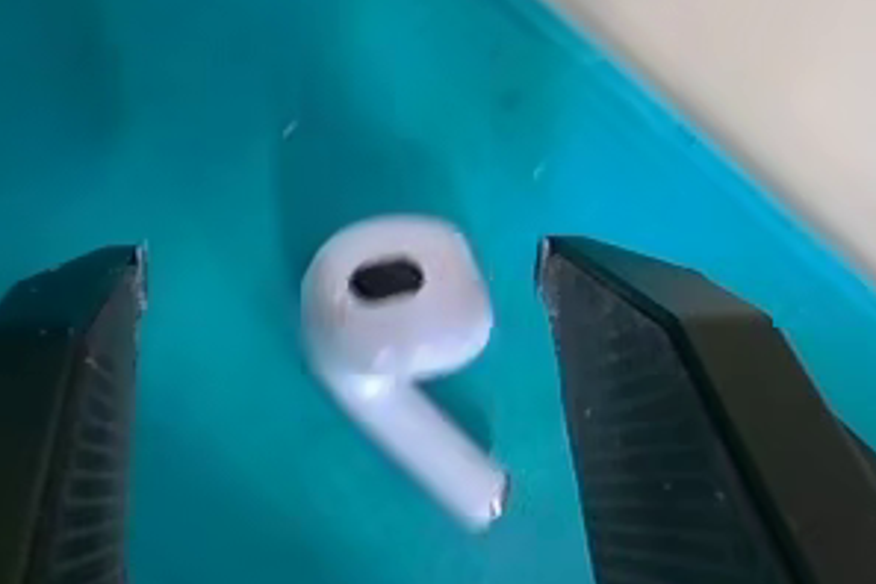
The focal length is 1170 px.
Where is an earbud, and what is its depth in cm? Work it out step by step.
Pixel: (396, 305)
Edge pixels: (388, 216), (410, 472)
Size in the image = sqrt((410 - 388)^2 + (472 - 216)^2) = 257 px
Actual size: about 3.1 cm
Distance = focal length * actual size / size in the image = 1170 * 3.1 / 257 = 14.1 cm
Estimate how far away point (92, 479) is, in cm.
7.5
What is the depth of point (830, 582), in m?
0.059
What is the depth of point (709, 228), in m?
0.146
